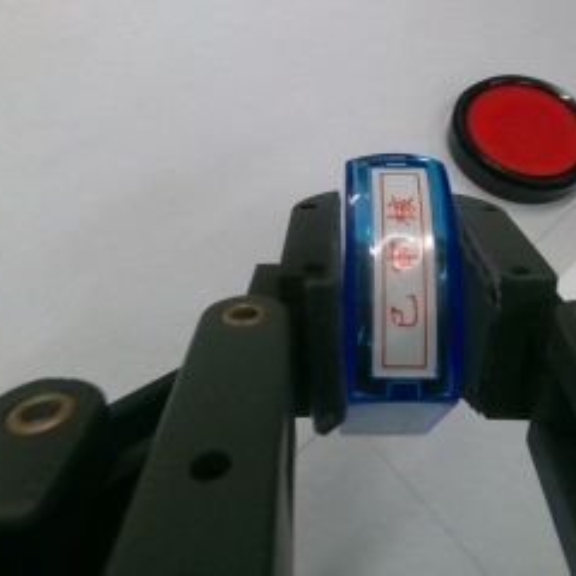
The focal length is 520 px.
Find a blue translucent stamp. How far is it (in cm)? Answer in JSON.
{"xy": [402, 246], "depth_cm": 10.1}
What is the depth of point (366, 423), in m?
0.111
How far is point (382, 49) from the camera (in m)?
0.271
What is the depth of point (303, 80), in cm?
25.6
